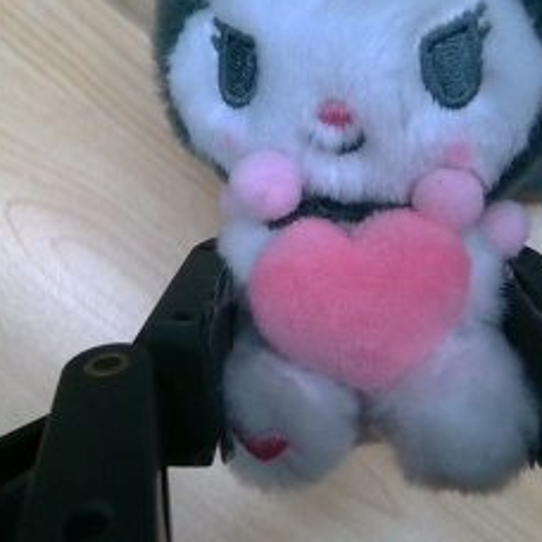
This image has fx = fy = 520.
To fit around the pink felt heart at pixel (357, 293), the fingers should spread 24 mm.
From the viewpoint of this photo, the small plush toy at pixel (376, 91) is 57 mm away.
The small plush toy at pixel (376, 91) and the pink felt heart at pixel (357, 293) are 23 mm apart.
